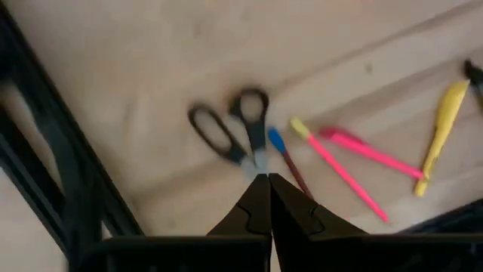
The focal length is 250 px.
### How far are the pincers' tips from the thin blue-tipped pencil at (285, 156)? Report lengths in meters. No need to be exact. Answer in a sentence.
I estimate 0.16 m.

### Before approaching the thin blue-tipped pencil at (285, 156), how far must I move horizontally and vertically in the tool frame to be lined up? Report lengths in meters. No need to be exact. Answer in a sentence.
Shift 0.03 m right and 0.05 m down.

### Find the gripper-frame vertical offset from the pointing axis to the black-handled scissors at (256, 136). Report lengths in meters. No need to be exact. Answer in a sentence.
You'd move 0.03 m down.

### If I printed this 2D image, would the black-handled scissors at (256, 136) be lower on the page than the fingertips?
No.

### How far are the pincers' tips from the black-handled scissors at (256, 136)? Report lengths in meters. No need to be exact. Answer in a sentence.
I estimate 0.15 m.

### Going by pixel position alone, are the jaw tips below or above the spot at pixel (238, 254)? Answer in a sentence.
In the photo, the jaw tips are above the spot at pixel (238, 254).

